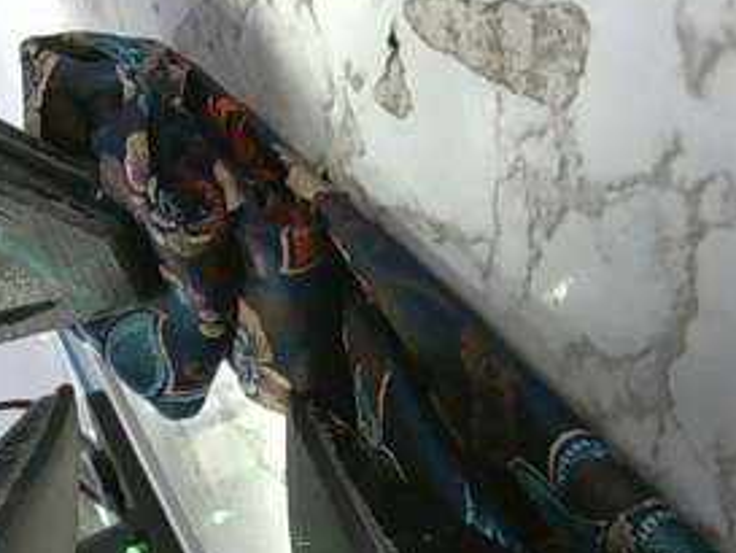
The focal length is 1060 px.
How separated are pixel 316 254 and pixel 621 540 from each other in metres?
0.054

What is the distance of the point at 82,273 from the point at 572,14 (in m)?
0.086

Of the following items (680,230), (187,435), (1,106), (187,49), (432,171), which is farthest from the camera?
(1,106)

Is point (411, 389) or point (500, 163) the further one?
point (411, 389)

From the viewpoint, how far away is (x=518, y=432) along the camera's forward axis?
0.342ft

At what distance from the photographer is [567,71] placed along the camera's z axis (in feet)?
0.275

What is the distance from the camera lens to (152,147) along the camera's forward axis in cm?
14.3

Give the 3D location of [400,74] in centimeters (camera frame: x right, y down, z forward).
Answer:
(0.3, -2.0, 10.8)

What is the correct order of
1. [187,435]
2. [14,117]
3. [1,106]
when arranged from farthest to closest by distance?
[1,106], [14,117], [187,435]

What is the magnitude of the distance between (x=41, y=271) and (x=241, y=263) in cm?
3.0

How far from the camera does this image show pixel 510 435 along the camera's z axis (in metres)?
0.105

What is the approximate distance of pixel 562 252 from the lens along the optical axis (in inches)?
3.71

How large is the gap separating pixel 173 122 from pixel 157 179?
0.014 meters

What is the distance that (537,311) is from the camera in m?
0.101

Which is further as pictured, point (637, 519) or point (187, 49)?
point (187, 49)

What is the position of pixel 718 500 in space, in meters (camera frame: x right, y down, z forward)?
(0.027, 0.017, 0.087)

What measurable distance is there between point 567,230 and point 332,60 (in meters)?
0.042

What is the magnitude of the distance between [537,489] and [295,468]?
46mm

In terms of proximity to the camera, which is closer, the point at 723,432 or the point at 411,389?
the point at 723,432

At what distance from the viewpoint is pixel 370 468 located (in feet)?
0.371

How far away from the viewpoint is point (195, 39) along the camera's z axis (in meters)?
0.168

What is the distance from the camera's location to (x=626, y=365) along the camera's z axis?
9.2 cm

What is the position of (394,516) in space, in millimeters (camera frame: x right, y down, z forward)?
(2, 22, 98)
